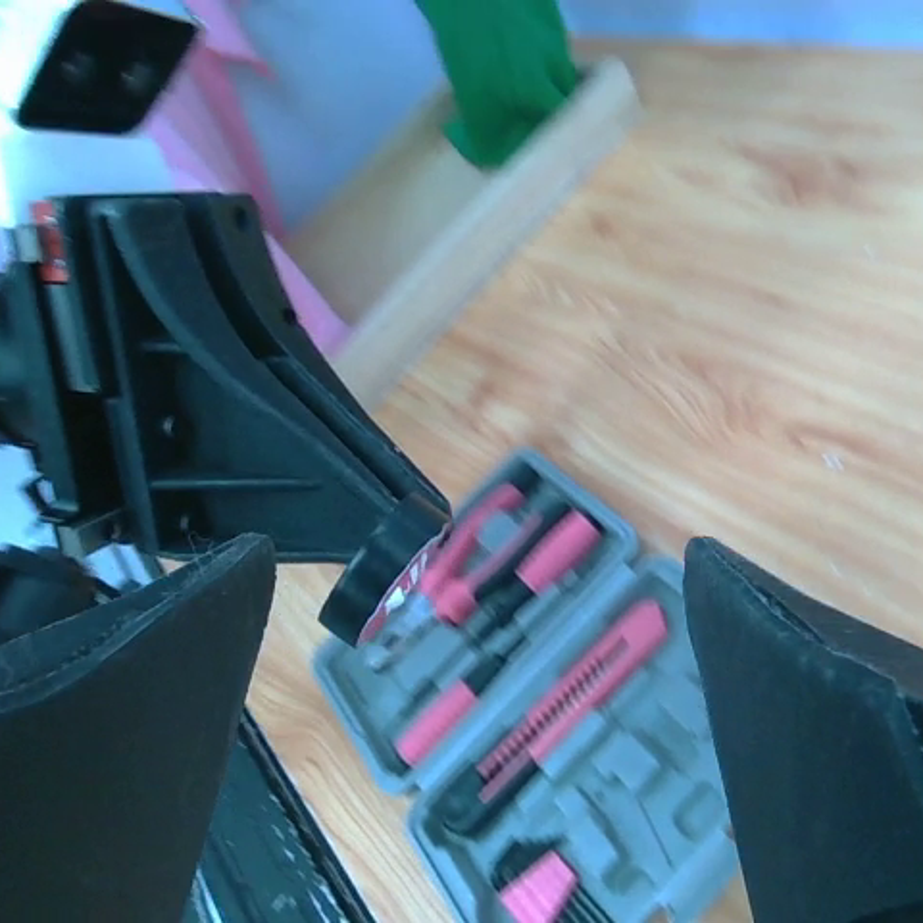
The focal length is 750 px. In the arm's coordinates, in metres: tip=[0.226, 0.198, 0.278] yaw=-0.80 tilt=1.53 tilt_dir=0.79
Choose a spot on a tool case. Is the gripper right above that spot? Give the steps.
Tool case: at (562, 777)
Spot straight below the gripper: (742, 825)
Gap right in the picture: about -0.083 m
Gap up in the picture: about 0.029 m
Picture right, in the arm's axes = (cos(yaw), sin(yaw)) = (cos(-0.80), sin(-0.80)) = (0.697, -0.717)
Picture up, in the arm's axes = (-sin(yaw), cos(yaw)) = (0.717, 0.697)
Move = gap right * picture right + gap up * picture up = -0.083 * (0.697, -0.717) + 0.029 * (0.717, 0.697) = (-0.037, 0.080) m
Goal = tip + move = (0.226, 0.198) + (-0.037, 0.080) = (0.189, 0.278) m
Length of the move = sqrt((-0.037)^2 + 0.080^2) = 0.088 m
Lined up (within 0.02 m)? 0.088 >= 0.02, so no
